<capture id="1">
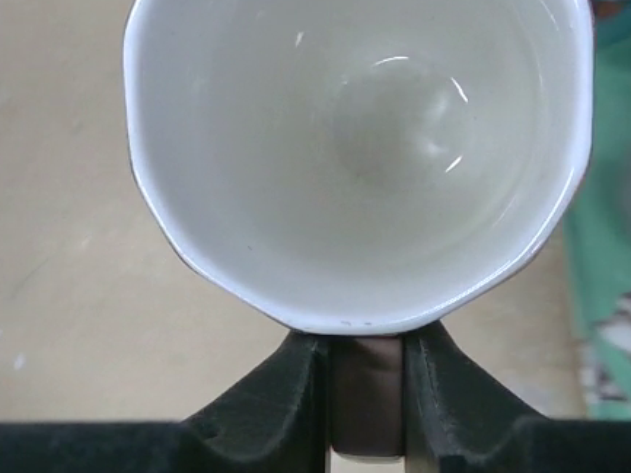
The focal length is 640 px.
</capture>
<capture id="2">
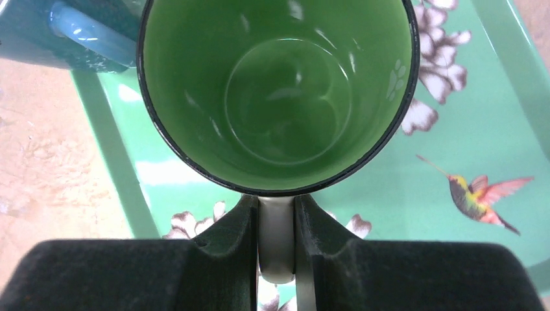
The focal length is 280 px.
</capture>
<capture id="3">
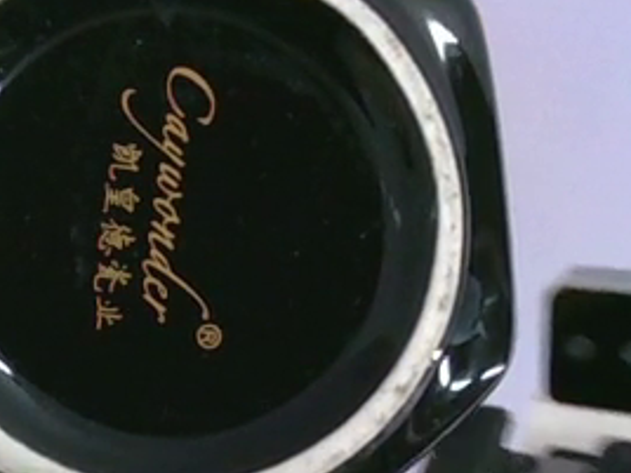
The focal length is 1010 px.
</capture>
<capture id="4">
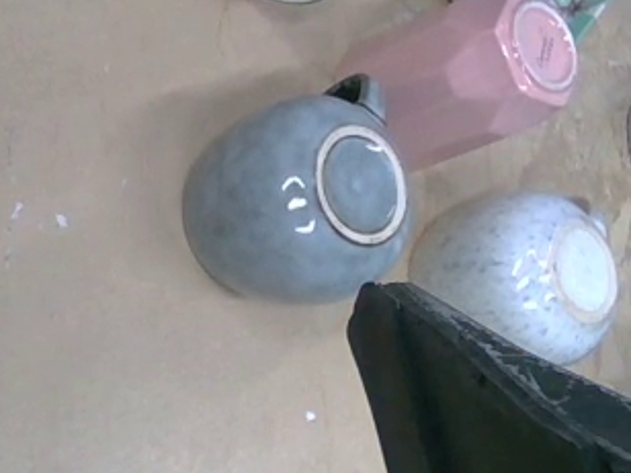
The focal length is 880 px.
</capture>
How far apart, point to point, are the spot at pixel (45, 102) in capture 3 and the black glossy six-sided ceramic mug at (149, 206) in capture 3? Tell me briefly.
Estimated: 0.5 inches.
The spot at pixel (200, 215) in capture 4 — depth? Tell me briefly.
16.2 inches, roughly.
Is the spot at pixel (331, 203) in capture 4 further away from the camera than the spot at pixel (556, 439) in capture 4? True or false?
True
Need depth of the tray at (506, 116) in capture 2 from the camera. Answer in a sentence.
It's roughly 7.5 inches from the lens.
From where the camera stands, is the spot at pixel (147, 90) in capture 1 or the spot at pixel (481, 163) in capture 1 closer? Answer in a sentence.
It looks like the spot at pixel (147, 90) in capture 1 is nearer.
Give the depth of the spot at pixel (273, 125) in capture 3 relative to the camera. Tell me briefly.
Depth: 3.4 inches.
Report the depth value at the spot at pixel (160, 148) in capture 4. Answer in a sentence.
The depth is 17.0 inches.
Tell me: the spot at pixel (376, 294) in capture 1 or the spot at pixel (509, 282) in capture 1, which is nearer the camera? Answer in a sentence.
I'd say the spot at pixel (376, 294) in capture 1.
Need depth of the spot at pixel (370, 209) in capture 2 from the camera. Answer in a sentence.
It's roughly 8.0 inches from the lens.
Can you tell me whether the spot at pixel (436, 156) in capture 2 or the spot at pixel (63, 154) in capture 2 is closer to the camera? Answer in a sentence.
It looks like the spot at pixel (436, 156) in capture 2 is nearer.
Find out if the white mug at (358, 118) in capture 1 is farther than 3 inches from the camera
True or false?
True
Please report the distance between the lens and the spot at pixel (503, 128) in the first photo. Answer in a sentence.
The camera is 5.2 inches from the spot at pixel (503, 128) in the first photo.
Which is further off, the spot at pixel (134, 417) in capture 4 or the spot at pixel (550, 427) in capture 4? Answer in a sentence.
It's the spot at pixel (134, 417) in capture 4.
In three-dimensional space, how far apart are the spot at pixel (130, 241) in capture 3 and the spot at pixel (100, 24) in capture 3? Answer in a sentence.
That's roughly 0.7 inches.
